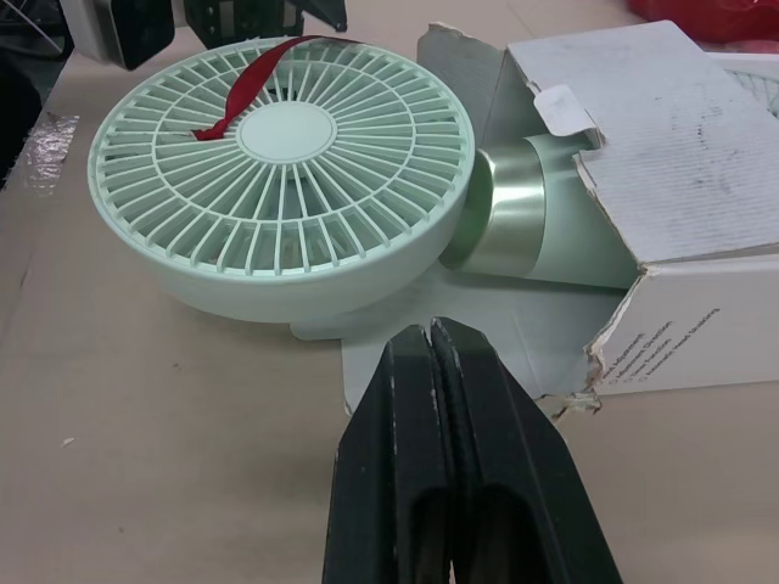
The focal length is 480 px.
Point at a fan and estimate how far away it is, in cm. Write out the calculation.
Location: (286, 196)
Opposite edges: (88, 181), (469, 181)
Span in pixels = 469 - 88 = 381 px
True span ≈ 13.2 cm
Depth = focal length * true span / span in pixels = 480 * 13.2 / 381 = 16.6 cm
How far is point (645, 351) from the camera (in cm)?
17.6
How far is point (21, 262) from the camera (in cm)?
21.9
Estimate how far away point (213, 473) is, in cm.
16.4
